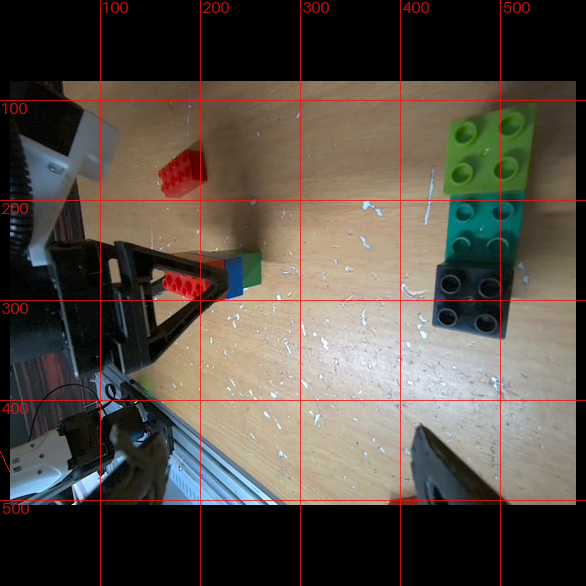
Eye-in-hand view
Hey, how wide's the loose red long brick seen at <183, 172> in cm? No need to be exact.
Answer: 4 cm
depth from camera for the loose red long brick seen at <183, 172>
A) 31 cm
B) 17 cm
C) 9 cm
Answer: A
